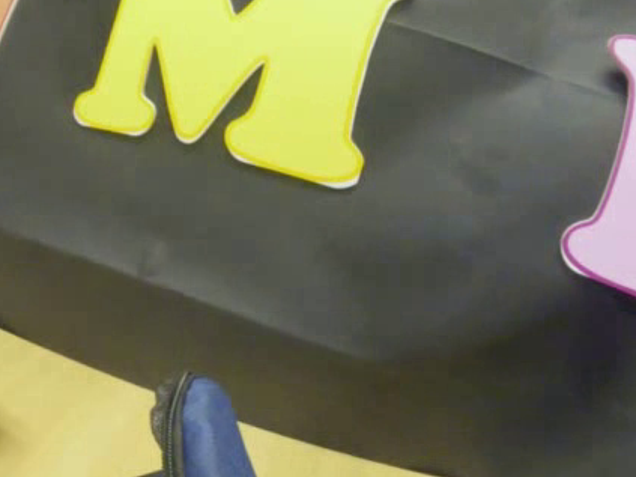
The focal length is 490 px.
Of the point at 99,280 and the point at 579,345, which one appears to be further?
the point at 99,280

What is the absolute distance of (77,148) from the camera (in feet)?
1.845

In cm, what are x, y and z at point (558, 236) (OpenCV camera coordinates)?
(26.3, -1.1, 48.0)

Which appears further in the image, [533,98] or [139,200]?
[139,200]

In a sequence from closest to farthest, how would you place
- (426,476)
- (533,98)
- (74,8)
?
(533,98)
(74,8)
(426,476)

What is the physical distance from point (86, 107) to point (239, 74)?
0.208 metres

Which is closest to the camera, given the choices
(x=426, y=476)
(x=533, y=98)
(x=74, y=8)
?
(x=533, y=98)

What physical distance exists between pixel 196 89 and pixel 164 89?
0.141 feet

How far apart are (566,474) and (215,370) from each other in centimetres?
52.3

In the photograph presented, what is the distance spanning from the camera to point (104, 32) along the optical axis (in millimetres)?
533

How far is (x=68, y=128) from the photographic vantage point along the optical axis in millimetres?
559

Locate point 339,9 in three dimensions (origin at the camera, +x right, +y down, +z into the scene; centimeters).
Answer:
(3.2, -29.6, 49.0)

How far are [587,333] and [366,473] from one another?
36.2cm

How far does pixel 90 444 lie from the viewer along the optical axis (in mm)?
480

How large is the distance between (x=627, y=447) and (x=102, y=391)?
743 mm

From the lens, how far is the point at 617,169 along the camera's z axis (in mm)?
448

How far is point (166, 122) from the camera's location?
547 mm

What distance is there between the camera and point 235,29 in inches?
20.17

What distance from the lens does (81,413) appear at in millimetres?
527

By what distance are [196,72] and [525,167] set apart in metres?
0.386

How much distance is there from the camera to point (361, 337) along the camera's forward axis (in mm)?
543

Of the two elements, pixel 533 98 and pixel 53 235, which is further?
pixel 53 235

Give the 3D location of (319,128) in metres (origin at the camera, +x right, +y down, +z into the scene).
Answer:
(0.004, -0.137, 0.518)
